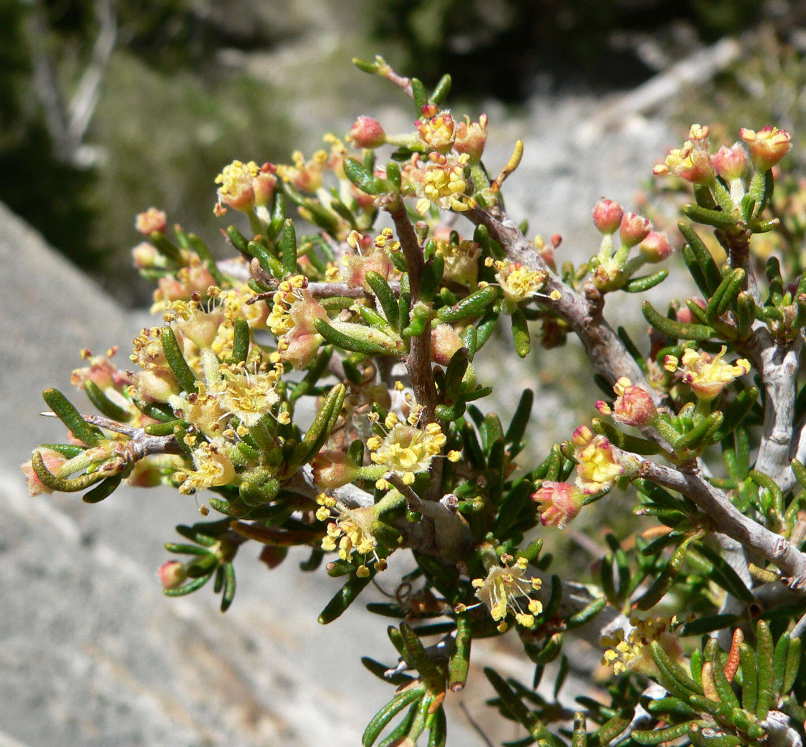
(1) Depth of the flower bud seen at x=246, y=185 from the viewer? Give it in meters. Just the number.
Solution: 0.113
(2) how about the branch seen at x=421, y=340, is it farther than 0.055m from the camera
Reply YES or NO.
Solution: YES
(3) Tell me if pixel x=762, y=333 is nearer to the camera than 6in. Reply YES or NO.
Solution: YES
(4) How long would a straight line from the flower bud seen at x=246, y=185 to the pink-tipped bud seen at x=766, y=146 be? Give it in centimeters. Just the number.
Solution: 5.4
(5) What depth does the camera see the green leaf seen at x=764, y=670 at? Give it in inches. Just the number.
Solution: 4.0
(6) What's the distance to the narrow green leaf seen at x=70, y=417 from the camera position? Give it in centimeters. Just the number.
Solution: 9.7
